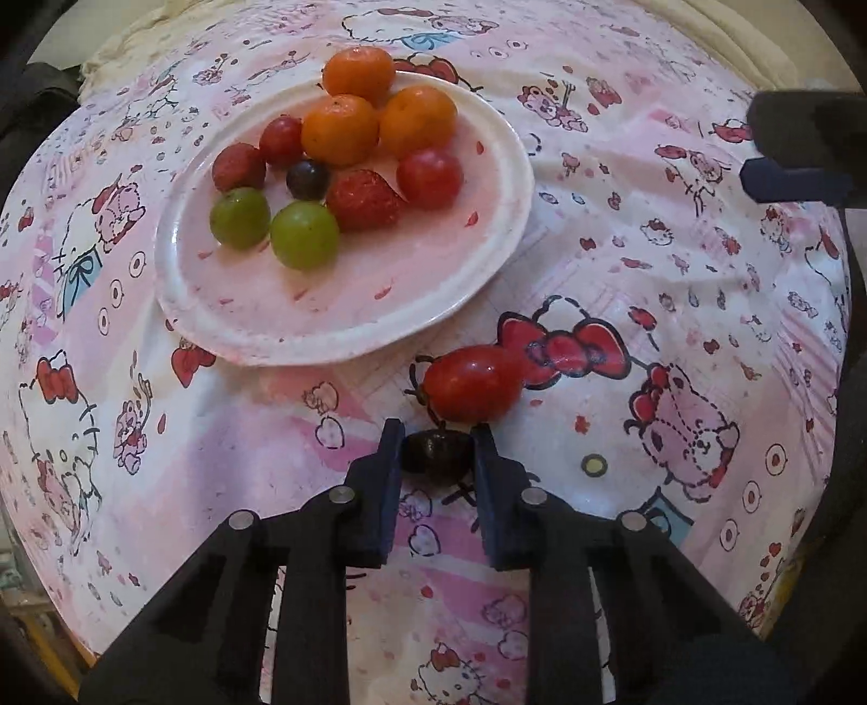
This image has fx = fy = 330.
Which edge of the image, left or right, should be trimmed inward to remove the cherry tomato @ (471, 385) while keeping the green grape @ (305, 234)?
right
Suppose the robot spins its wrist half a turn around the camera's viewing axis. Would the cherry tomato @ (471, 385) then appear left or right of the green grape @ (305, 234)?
left
